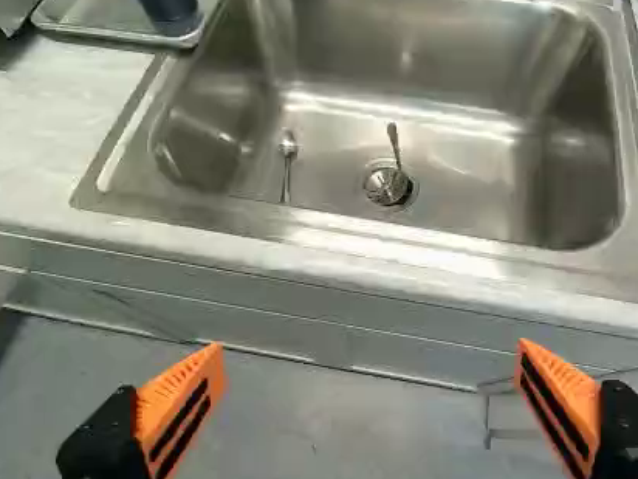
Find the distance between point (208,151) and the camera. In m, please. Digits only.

0.563

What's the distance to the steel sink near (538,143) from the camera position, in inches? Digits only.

24.5

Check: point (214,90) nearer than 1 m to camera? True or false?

true

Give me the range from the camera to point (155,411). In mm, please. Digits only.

133

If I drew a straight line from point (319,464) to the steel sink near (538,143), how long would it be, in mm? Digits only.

1010

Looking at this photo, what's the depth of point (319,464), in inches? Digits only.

41.3

